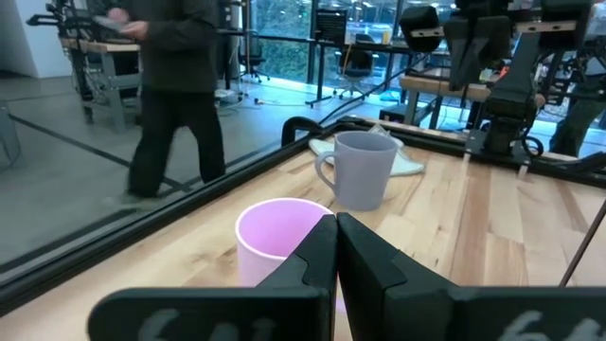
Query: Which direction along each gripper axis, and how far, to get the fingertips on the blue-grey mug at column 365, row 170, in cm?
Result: 6.8 cm right, 8.1 cm down, 29.4 cm forward
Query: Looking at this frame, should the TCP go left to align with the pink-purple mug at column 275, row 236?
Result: yes
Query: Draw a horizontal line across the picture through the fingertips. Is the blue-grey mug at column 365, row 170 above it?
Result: yes
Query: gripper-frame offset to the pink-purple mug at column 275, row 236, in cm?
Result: 4.0 cm left, 9.7 cm down, 15.3 cm forward
